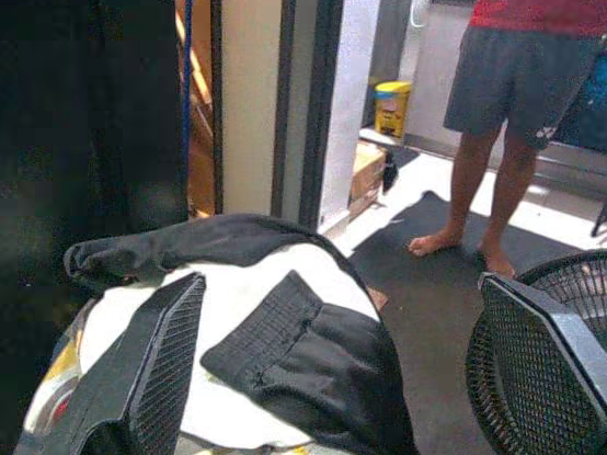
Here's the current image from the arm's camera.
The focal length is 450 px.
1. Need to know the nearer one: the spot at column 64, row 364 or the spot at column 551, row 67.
The spot at column 64, row 364
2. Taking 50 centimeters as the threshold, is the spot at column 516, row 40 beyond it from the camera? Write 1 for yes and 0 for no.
1
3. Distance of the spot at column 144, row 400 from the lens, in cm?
About 7.1 centimeters
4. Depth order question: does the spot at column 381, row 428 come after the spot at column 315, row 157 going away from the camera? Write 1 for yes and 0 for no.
0
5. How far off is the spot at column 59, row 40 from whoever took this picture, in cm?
About 40.6 centimeters
